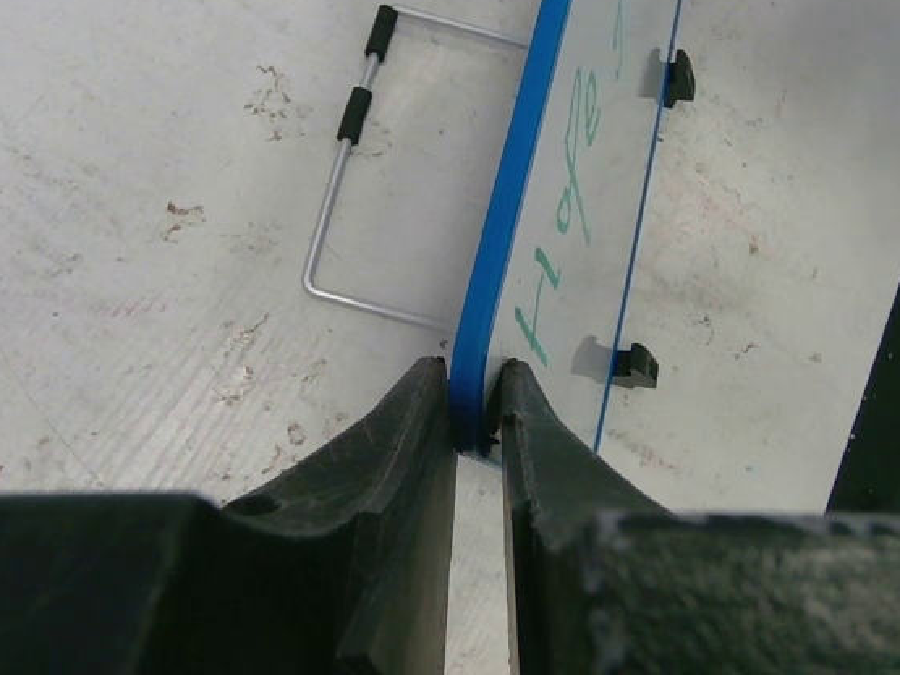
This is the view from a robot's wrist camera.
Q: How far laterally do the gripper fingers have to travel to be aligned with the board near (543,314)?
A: right by 1.6 centimetres
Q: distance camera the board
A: roughly 16.7 centimetres
